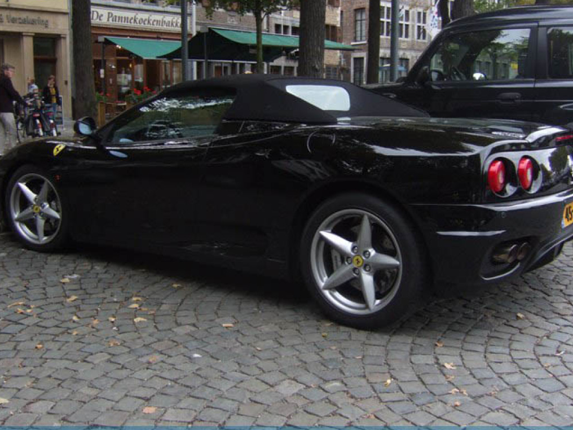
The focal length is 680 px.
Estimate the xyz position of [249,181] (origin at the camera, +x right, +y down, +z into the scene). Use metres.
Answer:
(-0.24, -0.21, 4.33)

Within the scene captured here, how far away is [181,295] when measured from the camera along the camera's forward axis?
466 cm

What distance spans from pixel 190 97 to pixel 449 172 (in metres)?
2.16

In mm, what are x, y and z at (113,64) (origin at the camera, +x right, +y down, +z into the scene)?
(-7966, -6929, 30907)

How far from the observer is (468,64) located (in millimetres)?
7470

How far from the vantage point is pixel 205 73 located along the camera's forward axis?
61.7 feet

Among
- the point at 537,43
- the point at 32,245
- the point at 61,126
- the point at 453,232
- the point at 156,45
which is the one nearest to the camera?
the point at 453,232

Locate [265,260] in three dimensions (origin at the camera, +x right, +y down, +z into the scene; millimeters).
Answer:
(-131, 292, 4315)

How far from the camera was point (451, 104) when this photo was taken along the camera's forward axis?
24.6 ft

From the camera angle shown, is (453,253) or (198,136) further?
(198,136)

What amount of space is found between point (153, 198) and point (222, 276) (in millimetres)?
810

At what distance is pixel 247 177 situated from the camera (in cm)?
434

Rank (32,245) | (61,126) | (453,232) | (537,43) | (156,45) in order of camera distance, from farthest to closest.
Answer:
(156,45) > (61,126) > (537,43) > (32,245) > (453,232)

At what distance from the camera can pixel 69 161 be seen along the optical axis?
215 inches

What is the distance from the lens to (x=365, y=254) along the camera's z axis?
387 centimetres

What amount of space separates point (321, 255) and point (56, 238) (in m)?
2.65

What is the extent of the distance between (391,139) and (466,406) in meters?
1.54

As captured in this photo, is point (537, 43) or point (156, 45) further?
point (156, 45)

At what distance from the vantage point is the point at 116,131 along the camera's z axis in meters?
5.35

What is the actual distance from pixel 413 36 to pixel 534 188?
2166 inches

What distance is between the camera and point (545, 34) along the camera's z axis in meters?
7.06

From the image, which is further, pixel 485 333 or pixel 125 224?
pixel 125 224

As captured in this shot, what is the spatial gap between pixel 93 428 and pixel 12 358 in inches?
38.4
